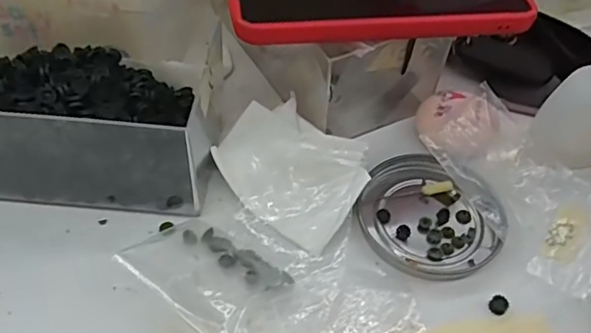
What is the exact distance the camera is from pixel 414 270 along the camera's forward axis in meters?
0.29

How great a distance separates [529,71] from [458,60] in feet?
0.16

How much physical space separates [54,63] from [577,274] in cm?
29.9

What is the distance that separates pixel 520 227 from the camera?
0.31 metres

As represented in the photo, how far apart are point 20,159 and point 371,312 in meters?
0.20

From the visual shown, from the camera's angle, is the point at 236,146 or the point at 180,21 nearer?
the point at 236,146

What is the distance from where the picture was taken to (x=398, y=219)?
316mm

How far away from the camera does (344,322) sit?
26.2cm

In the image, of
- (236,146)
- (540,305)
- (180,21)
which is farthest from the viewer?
(180,21)

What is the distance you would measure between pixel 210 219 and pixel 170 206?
0.03 m

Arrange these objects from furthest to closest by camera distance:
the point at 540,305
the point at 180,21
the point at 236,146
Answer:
1. the point at 180,21
2. the point at 236,146
3. the point at 540,305

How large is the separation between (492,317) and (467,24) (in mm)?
153

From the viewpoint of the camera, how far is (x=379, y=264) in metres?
0.30

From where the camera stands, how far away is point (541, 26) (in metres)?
0.40

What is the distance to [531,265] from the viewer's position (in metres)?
0.30

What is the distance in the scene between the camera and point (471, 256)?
0.30 m

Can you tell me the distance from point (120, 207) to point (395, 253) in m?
0.15

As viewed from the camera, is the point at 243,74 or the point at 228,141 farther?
the point at 243,74

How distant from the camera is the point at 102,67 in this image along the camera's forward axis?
1.025 feet

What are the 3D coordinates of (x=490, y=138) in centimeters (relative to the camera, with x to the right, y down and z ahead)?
(11.5, -1.6, 33.1)

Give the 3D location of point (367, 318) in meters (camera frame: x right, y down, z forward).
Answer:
(0.034, 0.070, 0.262)

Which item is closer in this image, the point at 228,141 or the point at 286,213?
the point at 286,213

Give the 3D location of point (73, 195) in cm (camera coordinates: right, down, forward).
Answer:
(-12.4, 1.6, 31.3)
